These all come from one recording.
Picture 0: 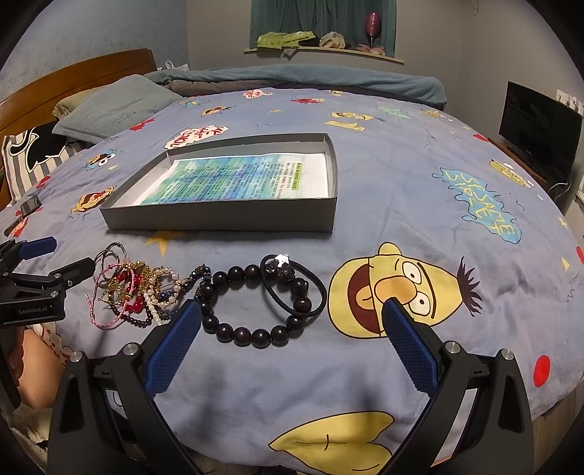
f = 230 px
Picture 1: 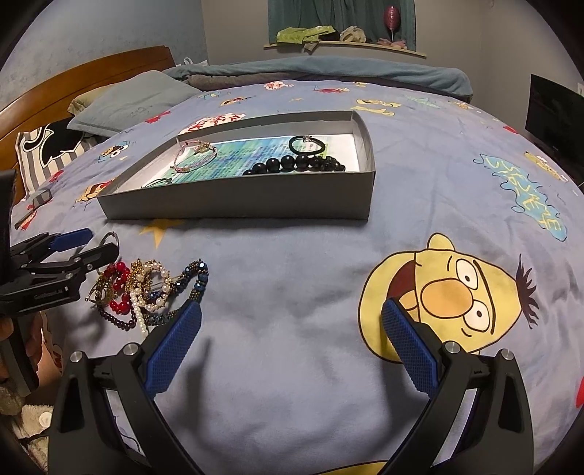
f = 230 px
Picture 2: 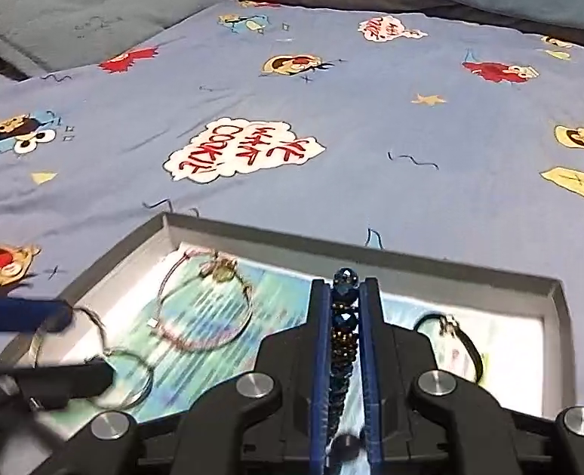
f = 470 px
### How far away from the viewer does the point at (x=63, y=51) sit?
Close to 72.8 centimeters.

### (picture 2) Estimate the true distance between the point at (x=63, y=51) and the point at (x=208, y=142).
Around 46.1 centimeters, point to point.

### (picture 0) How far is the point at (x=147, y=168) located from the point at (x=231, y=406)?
Close to 36.5 centimeters.

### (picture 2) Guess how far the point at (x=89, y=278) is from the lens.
Around 30.2 centimeters.

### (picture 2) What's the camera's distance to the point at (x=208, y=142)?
About 50.2 centimeters.

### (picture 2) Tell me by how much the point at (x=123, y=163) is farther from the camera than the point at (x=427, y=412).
The gap is 40.0 centimeters.

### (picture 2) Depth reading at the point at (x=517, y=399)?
I'd estimate 22.2 centimeters.

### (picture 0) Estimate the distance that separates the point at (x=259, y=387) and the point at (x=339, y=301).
About 9.1 centimeters apart.

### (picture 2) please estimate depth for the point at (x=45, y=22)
Somewhere near 73.8 centimeters.

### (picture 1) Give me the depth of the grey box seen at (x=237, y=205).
Depth: 15.9 centimeters.

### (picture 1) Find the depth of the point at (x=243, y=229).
Somewhere near 16.4 centimeters.

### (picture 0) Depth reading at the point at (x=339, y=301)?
Depth: 17.2 centimeters.

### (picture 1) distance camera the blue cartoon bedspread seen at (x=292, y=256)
14.3 centimeters.

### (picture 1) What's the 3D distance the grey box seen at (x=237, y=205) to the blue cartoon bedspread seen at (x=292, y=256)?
Roughly 5.6 centimeters.

